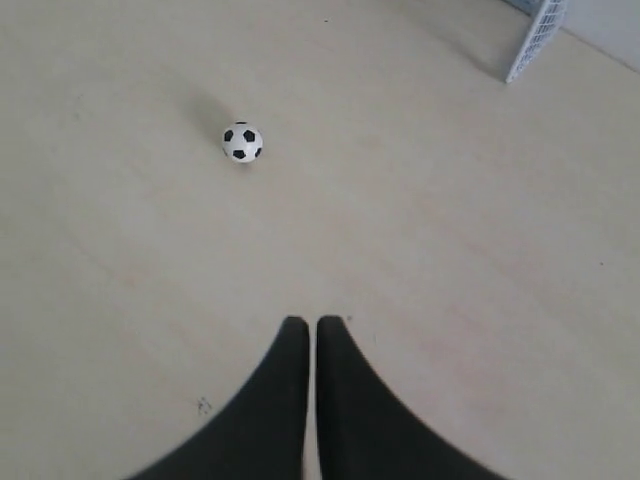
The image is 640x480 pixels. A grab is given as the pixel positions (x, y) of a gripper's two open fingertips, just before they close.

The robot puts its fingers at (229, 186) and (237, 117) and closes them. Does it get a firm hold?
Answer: Yes

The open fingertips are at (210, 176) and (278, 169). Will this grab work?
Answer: No

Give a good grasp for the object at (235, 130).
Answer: [[215, 160], [275, 141]]

